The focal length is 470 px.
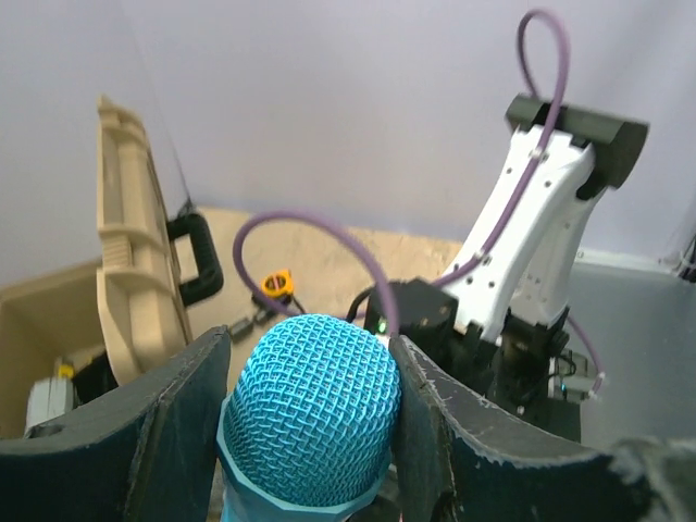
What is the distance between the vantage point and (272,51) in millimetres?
825

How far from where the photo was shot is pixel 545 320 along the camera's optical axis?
0.576m

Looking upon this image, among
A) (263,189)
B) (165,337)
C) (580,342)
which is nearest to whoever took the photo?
(165,337)

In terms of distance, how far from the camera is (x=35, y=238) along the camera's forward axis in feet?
2.467

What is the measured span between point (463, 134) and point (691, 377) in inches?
19.83

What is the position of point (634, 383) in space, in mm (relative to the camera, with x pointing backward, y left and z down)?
(-675, -412, 176)

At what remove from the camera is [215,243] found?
1.010 metres

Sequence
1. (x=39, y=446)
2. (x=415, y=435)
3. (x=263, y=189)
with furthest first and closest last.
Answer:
(x=263, y=189), (x=415, y=435), (x=39, y=446)

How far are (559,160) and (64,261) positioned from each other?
805mm

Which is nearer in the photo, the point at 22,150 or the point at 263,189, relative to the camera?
the point at 22,150

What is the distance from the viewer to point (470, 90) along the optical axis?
0.761m

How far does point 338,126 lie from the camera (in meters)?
0.883

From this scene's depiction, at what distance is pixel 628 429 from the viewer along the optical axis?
24.68 inches

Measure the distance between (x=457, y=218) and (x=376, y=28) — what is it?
0.381 m

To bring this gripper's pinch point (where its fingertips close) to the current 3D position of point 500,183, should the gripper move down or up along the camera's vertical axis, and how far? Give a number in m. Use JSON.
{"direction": "up", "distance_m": 0.092}

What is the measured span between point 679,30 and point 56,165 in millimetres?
962

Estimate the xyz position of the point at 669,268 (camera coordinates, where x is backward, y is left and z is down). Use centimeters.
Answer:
(-83.0, -56.6, 1.2)

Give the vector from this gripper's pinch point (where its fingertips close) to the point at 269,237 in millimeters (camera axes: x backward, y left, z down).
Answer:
(-858, 158, -76)

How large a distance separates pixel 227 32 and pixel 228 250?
1.375 feet

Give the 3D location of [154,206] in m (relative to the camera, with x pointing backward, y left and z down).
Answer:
(-0.456, 0.191, -0.054)

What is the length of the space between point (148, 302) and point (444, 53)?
61.5cm

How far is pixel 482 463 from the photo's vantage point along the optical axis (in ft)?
0.198

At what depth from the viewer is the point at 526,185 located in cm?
39.0

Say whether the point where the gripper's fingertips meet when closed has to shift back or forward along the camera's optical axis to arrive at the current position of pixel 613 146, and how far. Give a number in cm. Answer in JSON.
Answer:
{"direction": "forward", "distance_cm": 23.8}

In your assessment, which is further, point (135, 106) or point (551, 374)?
point (135, 106)

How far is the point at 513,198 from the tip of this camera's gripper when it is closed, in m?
0.295

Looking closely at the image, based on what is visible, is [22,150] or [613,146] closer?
[613,146]
